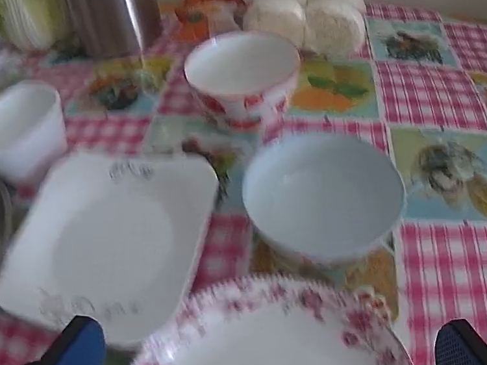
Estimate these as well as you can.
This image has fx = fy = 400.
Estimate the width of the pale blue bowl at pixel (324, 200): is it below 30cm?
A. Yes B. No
A
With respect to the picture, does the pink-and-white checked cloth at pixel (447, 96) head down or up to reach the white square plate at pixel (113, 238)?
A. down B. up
A
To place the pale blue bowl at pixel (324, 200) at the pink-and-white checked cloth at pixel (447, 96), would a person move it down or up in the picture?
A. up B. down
A
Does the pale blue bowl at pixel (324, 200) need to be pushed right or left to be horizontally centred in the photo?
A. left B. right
A
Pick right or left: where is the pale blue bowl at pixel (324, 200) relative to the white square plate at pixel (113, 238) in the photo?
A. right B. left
A
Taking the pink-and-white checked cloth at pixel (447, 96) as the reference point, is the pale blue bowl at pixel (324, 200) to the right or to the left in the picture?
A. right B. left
B
